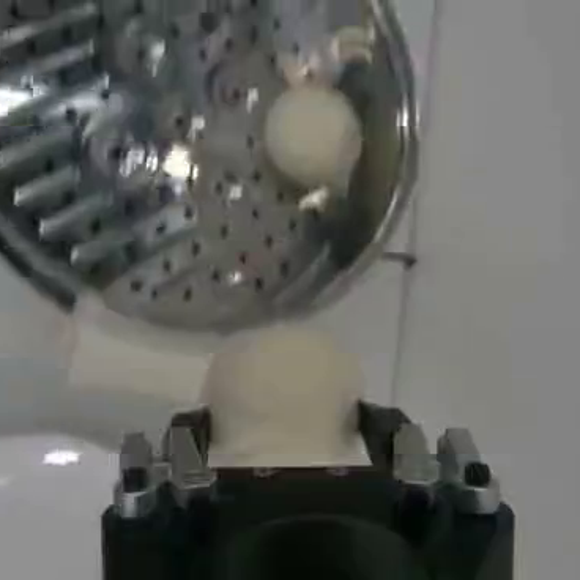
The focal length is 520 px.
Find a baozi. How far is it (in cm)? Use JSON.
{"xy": [311, 131], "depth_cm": 35.5}
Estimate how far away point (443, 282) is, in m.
0.56
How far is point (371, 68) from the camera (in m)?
0.36
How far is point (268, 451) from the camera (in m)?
0.17
